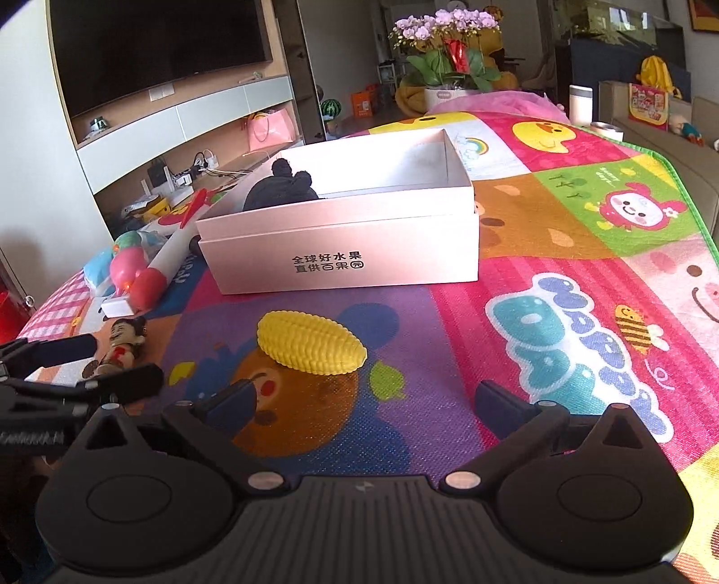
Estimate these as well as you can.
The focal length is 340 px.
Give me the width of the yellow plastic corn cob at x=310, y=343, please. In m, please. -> Probably around 0.030 m.
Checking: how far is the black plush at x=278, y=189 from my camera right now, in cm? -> About 24.9 cm.
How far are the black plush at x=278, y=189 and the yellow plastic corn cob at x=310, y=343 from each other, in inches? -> My estimate is 5.6 in.
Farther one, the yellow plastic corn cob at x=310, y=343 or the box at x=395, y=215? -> The box sits farther back.
